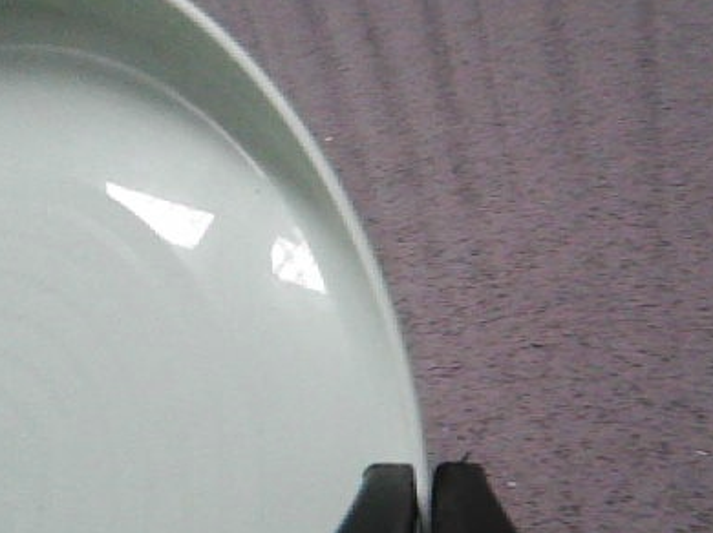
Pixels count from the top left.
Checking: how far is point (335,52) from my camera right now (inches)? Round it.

32 in

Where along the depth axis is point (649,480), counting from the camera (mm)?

340 mm

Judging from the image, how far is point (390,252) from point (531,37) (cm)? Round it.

29 cm

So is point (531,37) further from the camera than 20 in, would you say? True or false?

true

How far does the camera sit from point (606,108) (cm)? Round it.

59 cm

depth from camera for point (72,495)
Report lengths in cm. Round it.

15 cm

